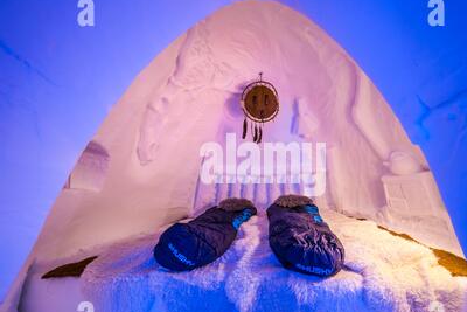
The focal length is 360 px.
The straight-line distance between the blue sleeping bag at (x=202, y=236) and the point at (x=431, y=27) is 2.10m.
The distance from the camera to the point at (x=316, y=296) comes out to 2.44m.
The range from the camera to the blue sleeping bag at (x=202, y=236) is 2.82m.
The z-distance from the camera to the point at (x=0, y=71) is 2.07m.
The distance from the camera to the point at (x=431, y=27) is 2.06m.
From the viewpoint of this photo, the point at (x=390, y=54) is 2.29m away.
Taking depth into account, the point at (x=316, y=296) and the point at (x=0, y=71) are 2.39m apart.
